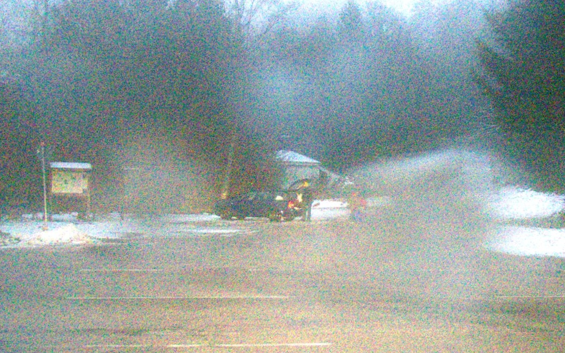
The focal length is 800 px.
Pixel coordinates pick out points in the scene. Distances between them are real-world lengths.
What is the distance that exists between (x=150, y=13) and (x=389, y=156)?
35.1 m

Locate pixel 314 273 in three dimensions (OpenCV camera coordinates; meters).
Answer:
(0.55, 1.60, 13.87)

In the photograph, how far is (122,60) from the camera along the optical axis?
112 ft

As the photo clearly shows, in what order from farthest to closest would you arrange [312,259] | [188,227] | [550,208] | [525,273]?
1. [550,208]
2. [188,227]
3. [312,259]
4. [525,273]

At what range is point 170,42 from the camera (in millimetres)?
37785

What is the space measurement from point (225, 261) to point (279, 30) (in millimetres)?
26902

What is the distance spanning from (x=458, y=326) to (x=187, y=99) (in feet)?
98.8

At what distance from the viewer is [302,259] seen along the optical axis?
1690 cm

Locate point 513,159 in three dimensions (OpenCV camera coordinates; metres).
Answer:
(11.16, -0.80, 37.86)

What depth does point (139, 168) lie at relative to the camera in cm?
3589

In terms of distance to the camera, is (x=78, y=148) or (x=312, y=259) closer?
(x=312, y=259)

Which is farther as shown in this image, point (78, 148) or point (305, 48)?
point (305, 48)

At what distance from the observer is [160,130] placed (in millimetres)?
37859

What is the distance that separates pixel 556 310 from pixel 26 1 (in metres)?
28.3

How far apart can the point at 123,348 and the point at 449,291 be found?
5.43m

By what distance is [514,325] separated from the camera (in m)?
8.62

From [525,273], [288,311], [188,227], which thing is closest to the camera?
[288,311]

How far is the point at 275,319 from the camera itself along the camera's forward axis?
916 centimetres

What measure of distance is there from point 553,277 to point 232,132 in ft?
102

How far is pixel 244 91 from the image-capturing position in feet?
136

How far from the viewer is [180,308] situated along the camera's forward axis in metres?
9.99

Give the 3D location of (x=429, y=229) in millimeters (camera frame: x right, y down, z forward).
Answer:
(5880, 2024, 31598)
